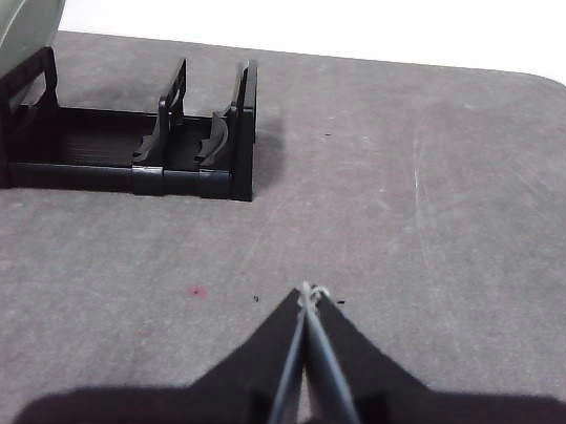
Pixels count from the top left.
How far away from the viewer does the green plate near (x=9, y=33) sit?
31.6 centimeters
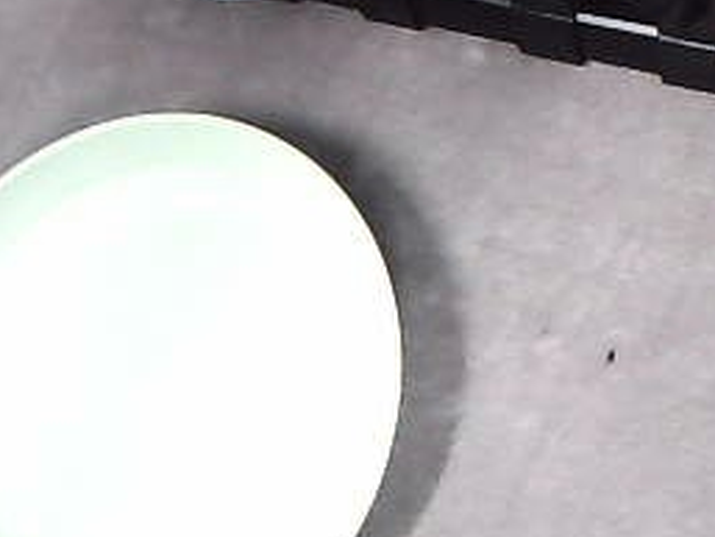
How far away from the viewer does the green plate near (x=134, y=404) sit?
45.9 centimeters
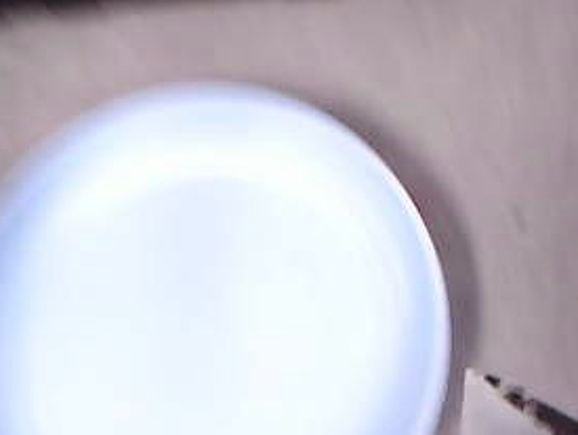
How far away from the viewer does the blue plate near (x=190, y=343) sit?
37.8 centimeters
